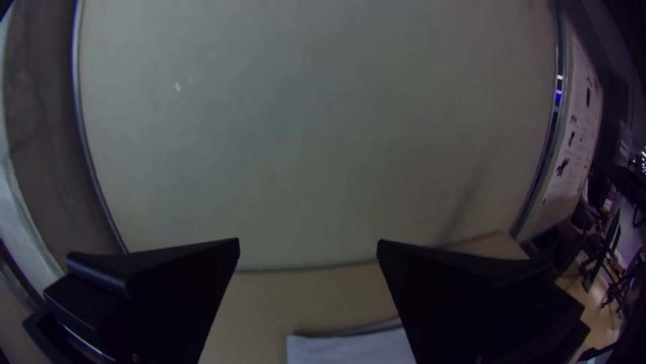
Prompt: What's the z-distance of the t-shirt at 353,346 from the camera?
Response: 37.1 cm

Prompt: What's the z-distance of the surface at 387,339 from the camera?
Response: 38.9 cm

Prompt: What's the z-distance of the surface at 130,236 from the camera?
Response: 49.3 cm

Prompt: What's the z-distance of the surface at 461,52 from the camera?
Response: 38.6 cm

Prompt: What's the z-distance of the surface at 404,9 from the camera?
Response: 33.6 cm

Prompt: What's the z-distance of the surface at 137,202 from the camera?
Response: 44.9 cm

